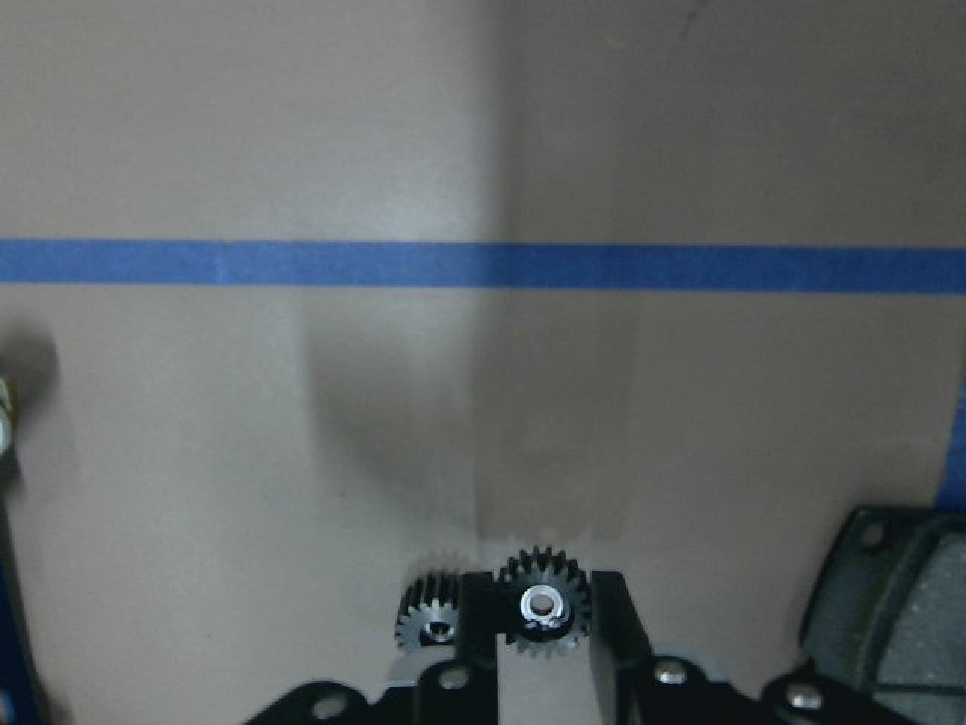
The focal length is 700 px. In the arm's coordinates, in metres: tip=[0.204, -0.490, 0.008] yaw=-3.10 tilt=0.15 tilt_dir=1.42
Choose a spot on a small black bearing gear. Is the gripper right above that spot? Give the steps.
Small black bearing gear: pixel (539, 600)
Going straight down, the gripper lands at: (541, 616)
Offset right in the picture ≈ -0.001 m
Offset up in the picture ≈ 0.007 m
Picture right, in the arm's axes = (cos(yaw), sin(yaw)) = (cos(-3.10), sin(-3.10)) = (-0.999, -0.042)
Picture up, in the arm's axes = (-sin(yaw), cos(yaw)) = (0.042, -0.999)
Move = offset right × picture right + offset up × picture up = -0.001 × (-0.999, -0.042) + 0.007 × (0.042, -0.999) = (0.001, -0.007) m
New position = tip + move = (0.204, -0.490) + (0.001, -0.007) = (0.205, -0.497) m
Distance to move = √(0.001² + (-0.007)²) = 0.007 m
Lined up (within 0.02 m)? 0.007 < 0.02, so yes
